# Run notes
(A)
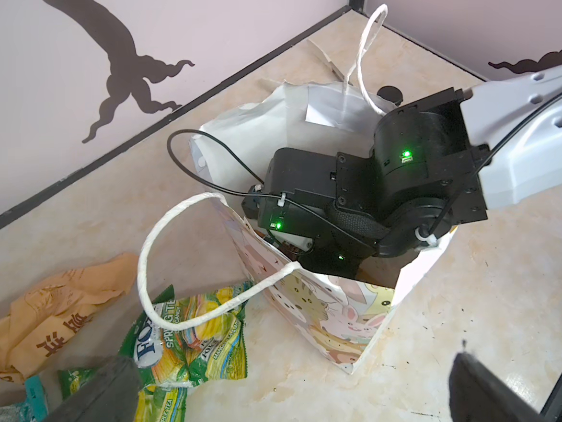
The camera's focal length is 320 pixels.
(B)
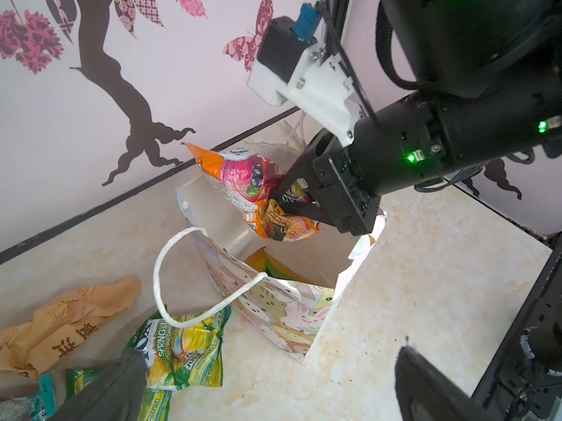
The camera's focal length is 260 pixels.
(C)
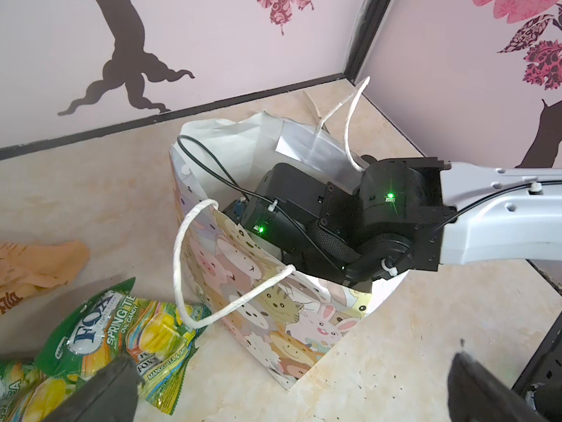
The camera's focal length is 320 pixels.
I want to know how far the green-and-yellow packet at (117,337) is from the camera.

~37.8 cm

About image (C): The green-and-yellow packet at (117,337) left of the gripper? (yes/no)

yes

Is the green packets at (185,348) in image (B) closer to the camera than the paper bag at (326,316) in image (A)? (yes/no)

no

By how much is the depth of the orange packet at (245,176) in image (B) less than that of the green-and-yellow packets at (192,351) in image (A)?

16.0 cm

